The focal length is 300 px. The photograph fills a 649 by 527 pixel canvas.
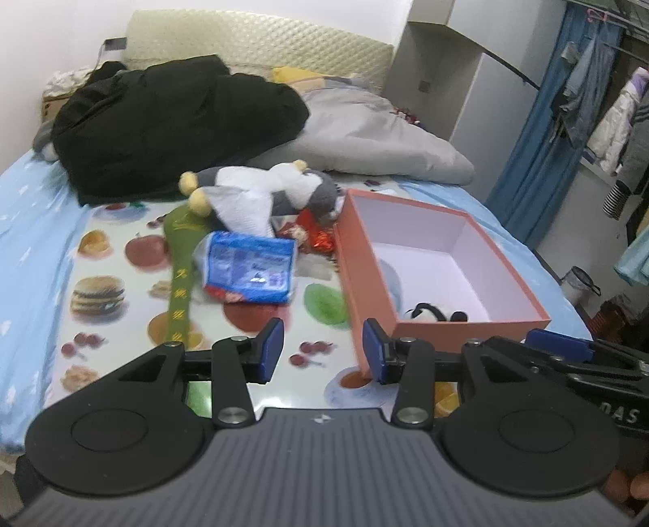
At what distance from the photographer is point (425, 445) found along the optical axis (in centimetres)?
4.9

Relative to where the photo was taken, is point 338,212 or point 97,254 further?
point 338,212

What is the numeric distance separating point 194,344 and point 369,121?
104.9 cm

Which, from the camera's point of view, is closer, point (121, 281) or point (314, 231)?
point (121, 281)

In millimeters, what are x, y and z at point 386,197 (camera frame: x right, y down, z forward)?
(127, -117, 601)

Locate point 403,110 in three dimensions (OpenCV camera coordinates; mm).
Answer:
(605, -1100, 2064)

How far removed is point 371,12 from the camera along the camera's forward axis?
5.252 ft

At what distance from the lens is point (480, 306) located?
0.567m

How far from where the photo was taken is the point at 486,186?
228.1 cm

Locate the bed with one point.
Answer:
(37,227)

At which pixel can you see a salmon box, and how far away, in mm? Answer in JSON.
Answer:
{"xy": [361, 276], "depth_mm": 447}

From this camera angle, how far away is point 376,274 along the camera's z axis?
1.289 feet

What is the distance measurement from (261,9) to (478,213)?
1776 mm

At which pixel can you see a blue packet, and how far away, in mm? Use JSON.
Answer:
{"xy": [252, 266], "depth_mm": 461}

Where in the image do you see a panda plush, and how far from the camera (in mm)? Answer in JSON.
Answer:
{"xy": [426, 312], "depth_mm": 438}

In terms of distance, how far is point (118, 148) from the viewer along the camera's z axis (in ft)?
1.651

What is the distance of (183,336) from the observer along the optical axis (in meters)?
0.342

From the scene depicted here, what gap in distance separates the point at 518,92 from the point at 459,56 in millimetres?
541

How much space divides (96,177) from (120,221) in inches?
5.22

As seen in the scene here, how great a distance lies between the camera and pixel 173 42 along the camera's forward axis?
137.0 cm

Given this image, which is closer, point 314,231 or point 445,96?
point 314,231
